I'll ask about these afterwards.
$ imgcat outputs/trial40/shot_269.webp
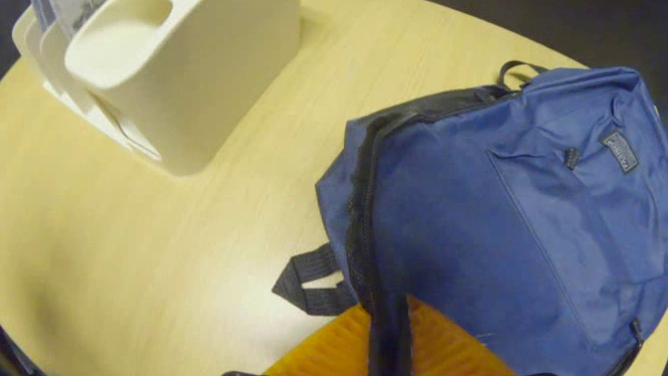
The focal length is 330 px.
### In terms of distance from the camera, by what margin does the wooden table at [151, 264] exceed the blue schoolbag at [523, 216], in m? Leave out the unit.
0.035

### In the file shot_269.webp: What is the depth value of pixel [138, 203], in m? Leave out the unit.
0.287

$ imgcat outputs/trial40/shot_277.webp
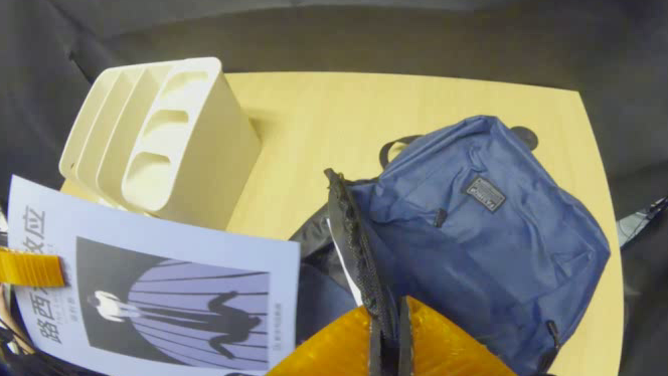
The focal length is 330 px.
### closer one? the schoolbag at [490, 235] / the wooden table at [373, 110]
schoolbag

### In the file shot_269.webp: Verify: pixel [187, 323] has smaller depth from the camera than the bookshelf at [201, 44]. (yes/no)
No.

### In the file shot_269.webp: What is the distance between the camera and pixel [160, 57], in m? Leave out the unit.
0.174

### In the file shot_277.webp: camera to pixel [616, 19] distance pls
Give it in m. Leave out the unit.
0.292

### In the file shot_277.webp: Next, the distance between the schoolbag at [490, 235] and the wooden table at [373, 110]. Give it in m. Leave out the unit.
0.315

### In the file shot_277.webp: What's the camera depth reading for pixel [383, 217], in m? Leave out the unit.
0.385

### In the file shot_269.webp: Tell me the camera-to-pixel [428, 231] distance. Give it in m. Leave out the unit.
0.235

